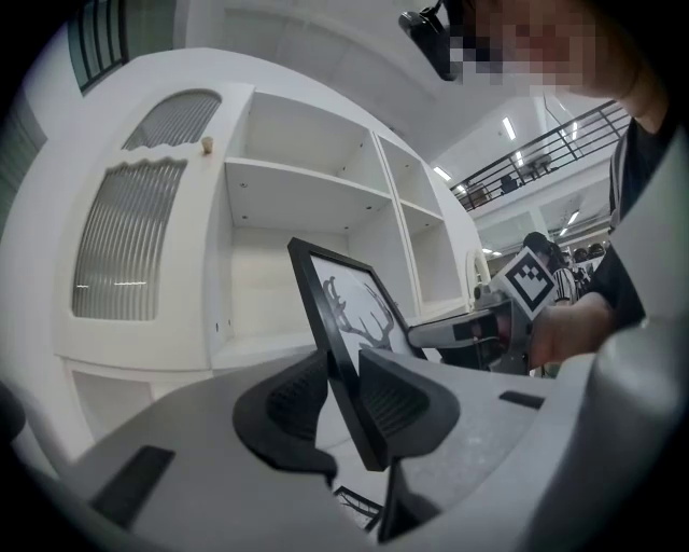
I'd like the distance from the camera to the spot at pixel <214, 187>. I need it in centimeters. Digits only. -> 18.9
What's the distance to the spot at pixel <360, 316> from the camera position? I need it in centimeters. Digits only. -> 15.3
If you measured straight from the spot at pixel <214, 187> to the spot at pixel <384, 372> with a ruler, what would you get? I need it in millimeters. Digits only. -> 305
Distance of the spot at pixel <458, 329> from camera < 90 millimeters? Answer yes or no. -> no
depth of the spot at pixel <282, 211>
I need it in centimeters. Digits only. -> 40.2
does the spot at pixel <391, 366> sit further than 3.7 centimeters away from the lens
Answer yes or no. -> yes
